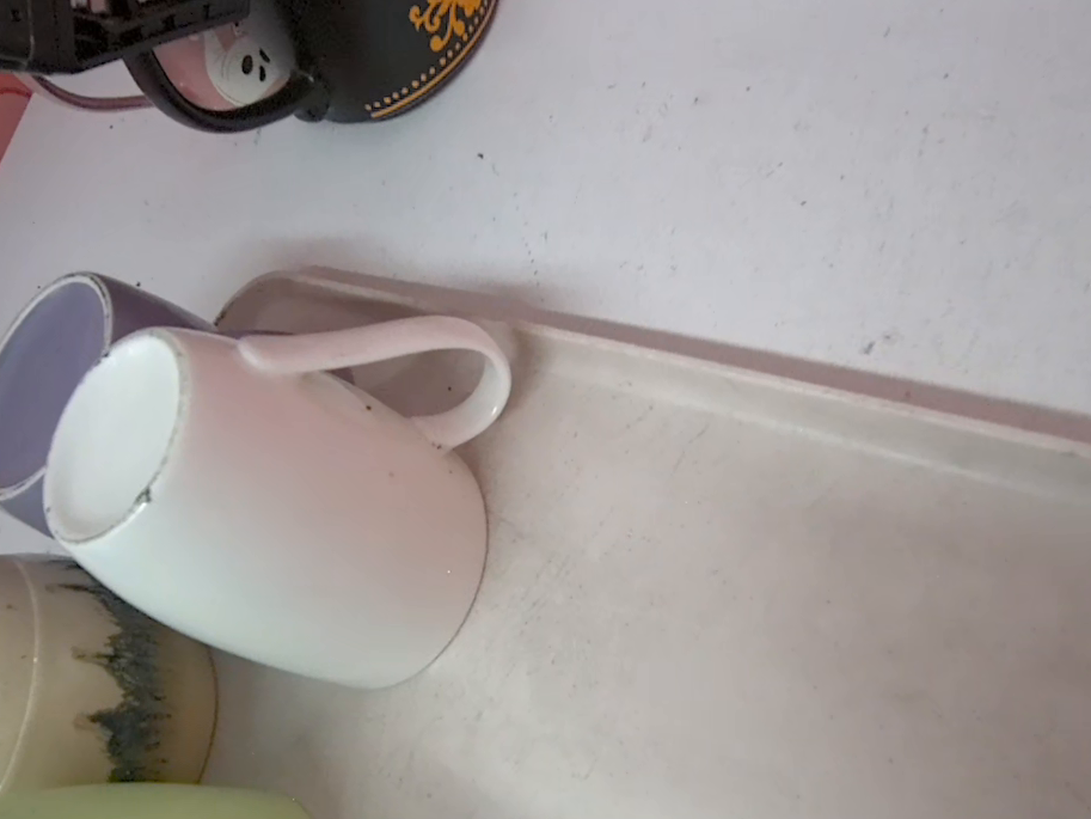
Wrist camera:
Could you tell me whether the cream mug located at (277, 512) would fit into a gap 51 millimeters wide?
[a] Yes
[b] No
b

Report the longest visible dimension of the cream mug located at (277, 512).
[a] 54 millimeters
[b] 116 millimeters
b

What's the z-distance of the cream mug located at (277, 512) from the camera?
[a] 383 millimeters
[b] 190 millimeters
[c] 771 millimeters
b

